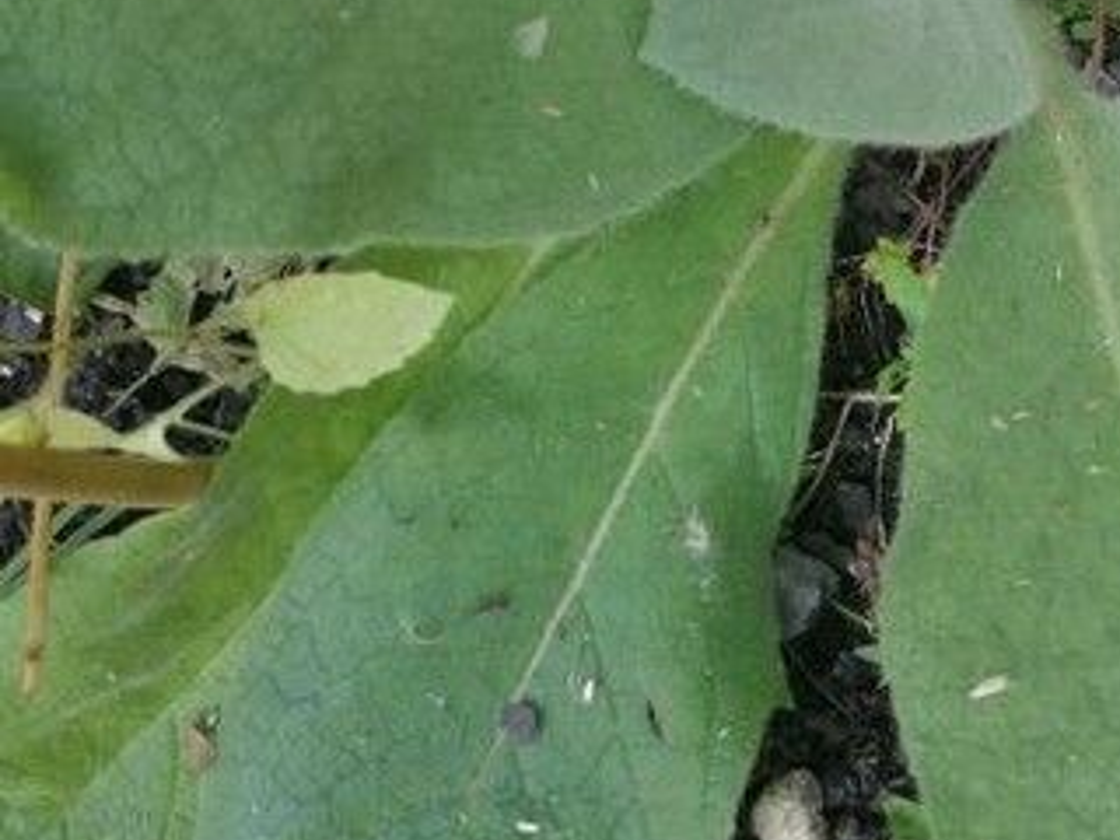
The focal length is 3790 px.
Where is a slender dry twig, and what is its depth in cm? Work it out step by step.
Position in the image: (43, 502)
Edges: (29, 694), (68, 253)
Apparent size = √((68 − 29)² + (694 − 253)²) = 443 px
Actual size ≈ 8.1 cm
Depth = focal length × actual size / apparent size = 3790 × 8.1 / 443 = 69.3 cm
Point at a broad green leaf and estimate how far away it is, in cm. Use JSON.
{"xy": [544, 593], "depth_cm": 67.2}
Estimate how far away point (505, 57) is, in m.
0.629
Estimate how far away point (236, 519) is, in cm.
69.1
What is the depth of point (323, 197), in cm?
60.2
